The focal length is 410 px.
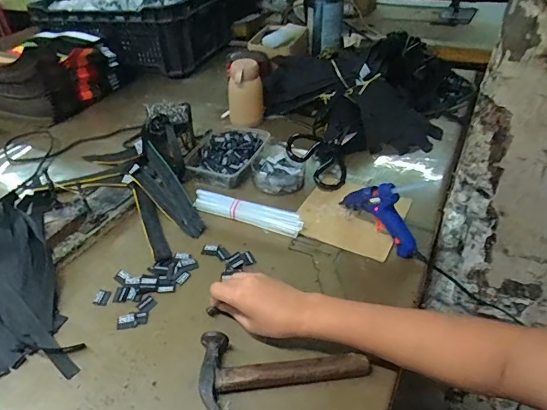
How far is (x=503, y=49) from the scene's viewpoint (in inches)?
17.95

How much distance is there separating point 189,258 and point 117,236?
0.131m

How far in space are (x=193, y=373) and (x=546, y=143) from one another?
0.471 metres

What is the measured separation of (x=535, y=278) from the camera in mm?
580

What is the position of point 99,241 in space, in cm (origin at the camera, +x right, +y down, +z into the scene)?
(-27.8, 5.8, 64.6)

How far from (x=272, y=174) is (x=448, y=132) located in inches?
16.34

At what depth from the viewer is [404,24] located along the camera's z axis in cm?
148.3

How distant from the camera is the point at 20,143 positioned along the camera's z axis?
89.8 centimetres

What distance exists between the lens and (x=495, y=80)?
0.462 m

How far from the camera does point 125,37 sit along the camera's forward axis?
3.943 feet

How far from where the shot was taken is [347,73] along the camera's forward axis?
911 mm

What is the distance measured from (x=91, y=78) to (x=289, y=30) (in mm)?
552

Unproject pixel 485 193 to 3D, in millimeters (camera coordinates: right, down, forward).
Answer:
(272, -14, 551)

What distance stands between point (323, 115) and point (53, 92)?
64.8 cm

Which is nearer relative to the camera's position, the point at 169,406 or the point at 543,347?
the point at 543,347

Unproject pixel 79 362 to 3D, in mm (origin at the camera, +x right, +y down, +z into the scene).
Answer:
(-232, 188, 479)

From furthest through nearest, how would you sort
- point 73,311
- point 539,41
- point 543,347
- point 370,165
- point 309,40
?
point 309,40, point 370,165, point 73,311, point 539,41, point 543,347

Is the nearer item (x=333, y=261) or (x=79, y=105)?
(x=333, y=261)

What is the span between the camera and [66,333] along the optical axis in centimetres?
50.8

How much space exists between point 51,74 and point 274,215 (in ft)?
2.266

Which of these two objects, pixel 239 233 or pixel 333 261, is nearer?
pixel 333 261

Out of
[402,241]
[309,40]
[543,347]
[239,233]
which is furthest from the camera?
[309,40]

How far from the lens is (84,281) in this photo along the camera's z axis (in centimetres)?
57.6
